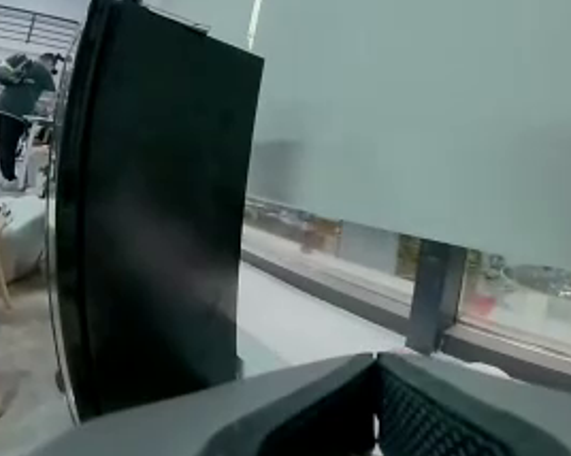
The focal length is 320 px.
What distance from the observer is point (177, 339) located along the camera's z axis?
73.3 cm

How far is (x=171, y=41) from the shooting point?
22.56 inches

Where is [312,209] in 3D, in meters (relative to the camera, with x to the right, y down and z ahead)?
(0.072, -0.050, 0.890)

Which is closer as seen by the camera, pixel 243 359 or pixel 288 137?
pixel 243 359

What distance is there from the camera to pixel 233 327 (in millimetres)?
834

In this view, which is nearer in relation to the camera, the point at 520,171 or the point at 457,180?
the point at 520,171

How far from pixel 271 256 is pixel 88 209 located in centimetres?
78.7

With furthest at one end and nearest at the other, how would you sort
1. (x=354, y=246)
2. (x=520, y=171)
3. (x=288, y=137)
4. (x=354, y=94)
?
(x=354, y=246)
(x=288, y=137)
(x=354, y=94)
(x=520, y=171)

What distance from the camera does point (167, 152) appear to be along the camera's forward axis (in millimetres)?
630

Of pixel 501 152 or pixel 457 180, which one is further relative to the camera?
pixel 457 180

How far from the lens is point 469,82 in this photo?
526 mm

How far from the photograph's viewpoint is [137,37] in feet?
1.739

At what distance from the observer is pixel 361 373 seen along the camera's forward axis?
0.096 metres

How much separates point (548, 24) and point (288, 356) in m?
0.871

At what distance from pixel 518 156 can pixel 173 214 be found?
26.80 inches

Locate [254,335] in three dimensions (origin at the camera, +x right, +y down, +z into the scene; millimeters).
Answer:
(-81, 263, 798)

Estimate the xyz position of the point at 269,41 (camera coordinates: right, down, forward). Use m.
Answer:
(-0.082, -0.640, 1.032)

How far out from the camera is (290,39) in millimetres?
946

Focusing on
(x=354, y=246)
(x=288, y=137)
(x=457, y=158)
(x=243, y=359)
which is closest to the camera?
(x=457, y=158)

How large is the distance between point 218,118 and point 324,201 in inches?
13.56

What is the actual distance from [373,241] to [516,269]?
0.458 m

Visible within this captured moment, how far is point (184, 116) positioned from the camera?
63.4 cm

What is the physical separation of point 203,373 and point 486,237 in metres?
0.729
